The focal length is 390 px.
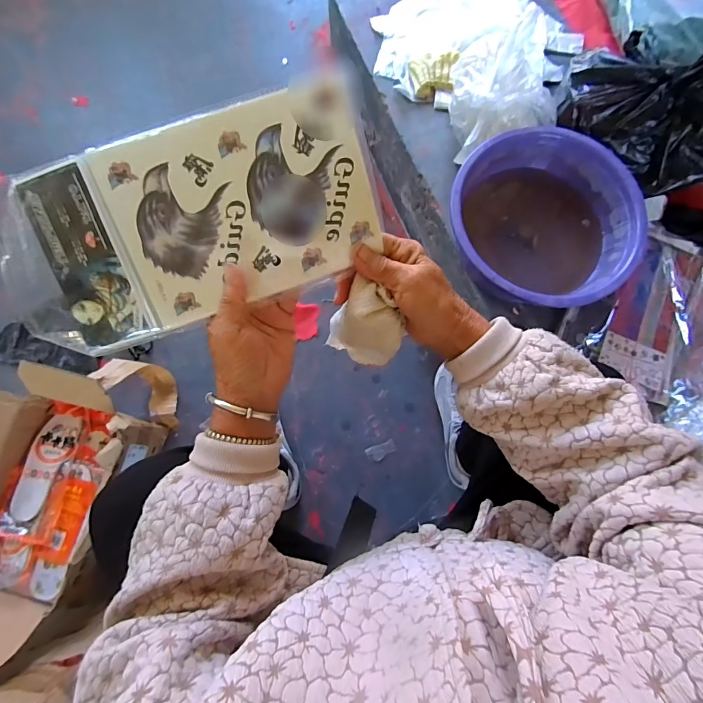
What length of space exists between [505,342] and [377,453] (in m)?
0.507

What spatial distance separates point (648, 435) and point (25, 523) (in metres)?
0.802

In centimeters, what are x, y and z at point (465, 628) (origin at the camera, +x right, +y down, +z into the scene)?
(6.3, 15.3, 21.5)

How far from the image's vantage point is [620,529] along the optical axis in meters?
0.262

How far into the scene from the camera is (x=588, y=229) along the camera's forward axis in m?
0.646

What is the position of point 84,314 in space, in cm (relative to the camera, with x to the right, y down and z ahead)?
(-20.7, -2.8, 30.3)

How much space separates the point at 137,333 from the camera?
0.307m

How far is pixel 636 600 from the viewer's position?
206mm

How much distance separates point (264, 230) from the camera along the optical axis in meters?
0.299

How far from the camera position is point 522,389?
0.303 metres

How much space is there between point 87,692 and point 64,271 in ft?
0.926

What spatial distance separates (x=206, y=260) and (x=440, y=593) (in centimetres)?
27.7

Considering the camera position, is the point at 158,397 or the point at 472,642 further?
the point at 158,397

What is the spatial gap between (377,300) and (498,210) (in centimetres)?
44.2

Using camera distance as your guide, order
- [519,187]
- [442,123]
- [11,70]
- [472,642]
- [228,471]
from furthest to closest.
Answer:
[11,70], [442,123], [519,187], [228,471], [472,642]

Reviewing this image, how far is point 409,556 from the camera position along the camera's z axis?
29.7 centimetres

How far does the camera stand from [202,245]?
297 mm

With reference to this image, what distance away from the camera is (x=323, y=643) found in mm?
225

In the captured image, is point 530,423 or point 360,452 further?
point 360,452

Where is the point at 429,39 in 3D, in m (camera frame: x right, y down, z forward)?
(0.152, -0.607, 0.758)

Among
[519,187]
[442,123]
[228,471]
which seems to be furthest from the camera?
[442,123]

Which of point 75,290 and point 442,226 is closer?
point 75,290

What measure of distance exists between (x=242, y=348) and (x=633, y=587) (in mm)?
283
